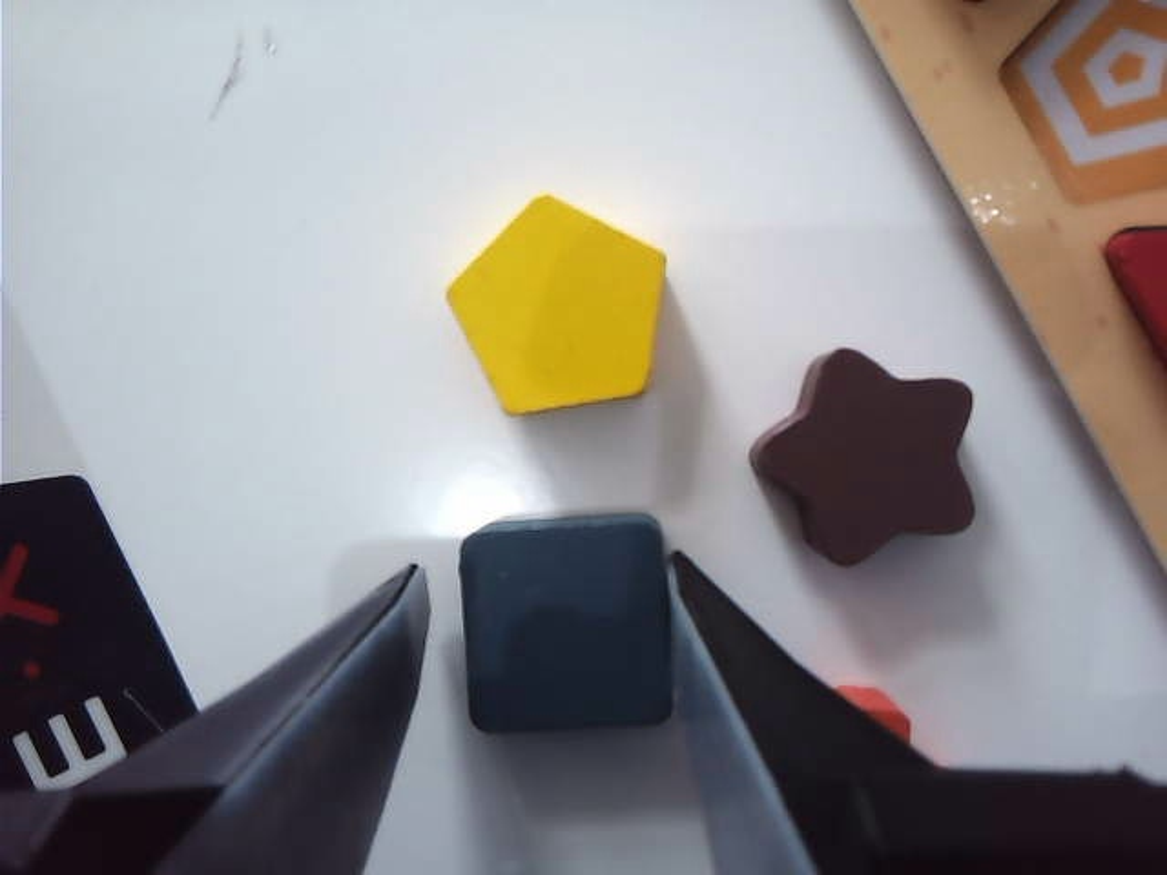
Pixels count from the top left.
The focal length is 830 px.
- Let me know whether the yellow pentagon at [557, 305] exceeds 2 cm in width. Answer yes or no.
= yes
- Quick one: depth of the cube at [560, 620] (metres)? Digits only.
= 0.129
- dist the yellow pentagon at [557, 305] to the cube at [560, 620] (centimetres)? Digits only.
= 5.0
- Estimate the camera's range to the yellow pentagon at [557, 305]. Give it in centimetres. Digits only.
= 13.4
